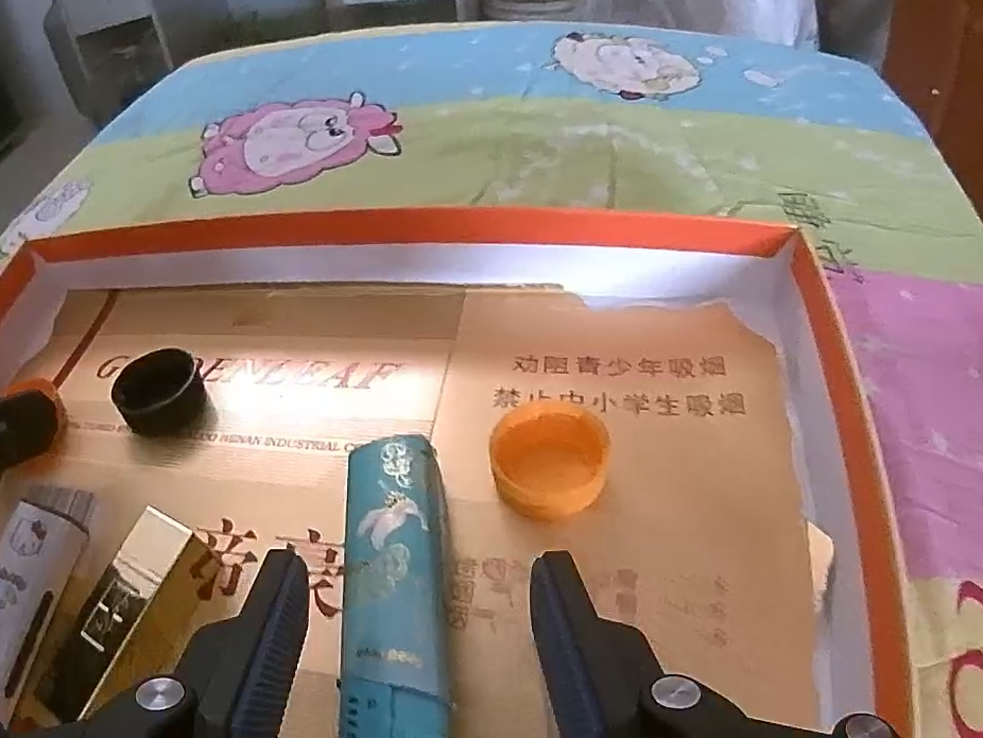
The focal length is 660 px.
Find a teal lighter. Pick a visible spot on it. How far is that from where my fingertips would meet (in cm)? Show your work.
Where the fingertips would meet: at (429, 578), depth: about 12.9 cm
Teal lighter: at (395, 606), depth: about 13.2 cm
Forward = object depth - fingertip depth = 13.2 - 12.9 = 0.3 cm
Right of the fingertips: about -0.7 cm
Down from the fingertips: about 0.7 cm
Total distance = sqrt(forward^2 + right^2 + down^2) = sqrt(0.3^2 + (-0.7)^2 + 0.7^2) = 1.0 cm
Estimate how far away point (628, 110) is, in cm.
30.4
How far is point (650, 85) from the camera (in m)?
0.32
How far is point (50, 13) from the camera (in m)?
1.61
